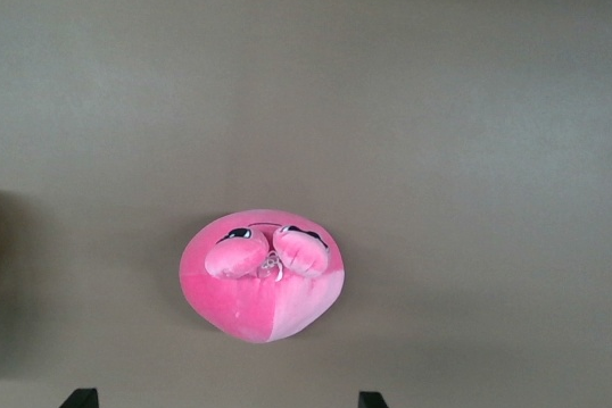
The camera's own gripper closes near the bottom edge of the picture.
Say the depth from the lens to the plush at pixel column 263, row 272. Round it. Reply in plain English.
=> It's 16 inches away.
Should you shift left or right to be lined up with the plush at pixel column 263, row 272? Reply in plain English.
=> Looks like right.
